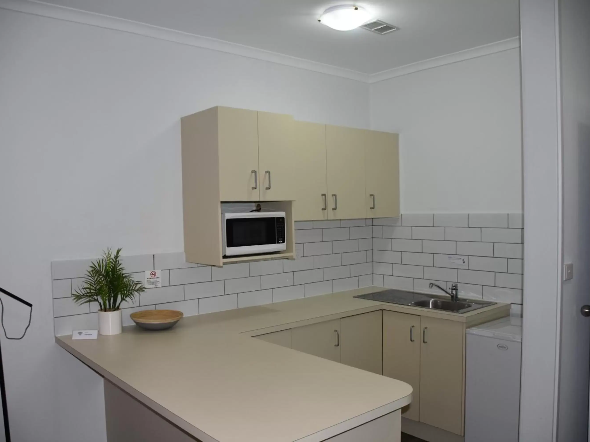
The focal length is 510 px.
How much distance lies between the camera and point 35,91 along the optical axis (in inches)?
108

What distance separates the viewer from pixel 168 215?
10.7ft

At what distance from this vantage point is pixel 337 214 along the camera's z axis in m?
3.75

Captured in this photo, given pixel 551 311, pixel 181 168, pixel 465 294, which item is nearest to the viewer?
pixel 551 311

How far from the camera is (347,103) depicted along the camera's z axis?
14.2 feet

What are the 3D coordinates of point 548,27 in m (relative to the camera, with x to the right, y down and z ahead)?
(1.14, -0.88, 2.31)

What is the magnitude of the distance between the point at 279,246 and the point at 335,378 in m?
1.40

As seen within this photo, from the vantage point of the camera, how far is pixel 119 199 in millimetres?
3055

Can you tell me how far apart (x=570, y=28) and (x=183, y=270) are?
2.53m

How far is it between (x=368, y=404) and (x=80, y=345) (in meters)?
1.61

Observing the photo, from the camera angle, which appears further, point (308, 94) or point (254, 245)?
point (308, 94)

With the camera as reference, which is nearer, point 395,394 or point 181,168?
point 395,394

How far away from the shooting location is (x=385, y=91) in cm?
443

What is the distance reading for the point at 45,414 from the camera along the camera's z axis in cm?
277

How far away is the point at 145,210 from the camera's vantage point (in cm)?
316

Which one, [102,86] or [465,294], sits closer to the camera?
[102,86]

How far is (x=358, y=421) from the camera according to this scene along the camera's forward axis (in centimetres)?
164

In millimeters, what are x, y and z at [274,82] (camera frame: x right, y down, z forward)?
(-155, -1037, 3809)

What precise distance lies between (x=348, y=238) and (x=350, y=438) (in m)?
2.68

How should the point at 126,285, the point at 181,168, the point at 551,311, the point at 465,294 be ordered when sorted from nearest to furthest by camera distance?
the point at 551,311 < the point at 126,285 < the point at 181,168 < the point at 465,294

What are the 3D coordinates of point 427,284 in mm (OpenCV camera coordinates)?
(1080, 514, 4149)

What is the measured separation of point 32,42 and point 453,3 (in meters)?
2.33

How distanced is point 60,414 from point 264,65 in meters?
2.65
